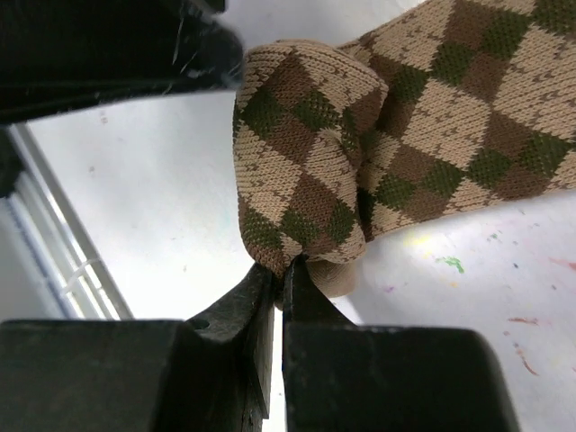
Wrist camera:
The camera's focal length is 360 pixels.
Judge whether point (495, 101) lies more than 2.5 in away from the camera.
Yep.
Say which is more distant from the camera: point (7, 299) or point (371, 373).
Point (7, 299).
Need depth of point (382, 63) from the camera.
~5.1 in.
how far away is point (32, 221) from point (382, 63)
~12.7 in.
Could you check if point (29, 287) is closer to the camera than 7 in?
Nope.
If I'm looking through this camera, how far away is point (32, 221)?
~12.0 in.
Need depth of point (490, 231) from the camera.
~5.2 in.
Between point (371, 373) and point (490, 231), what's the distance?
~4.7 in.
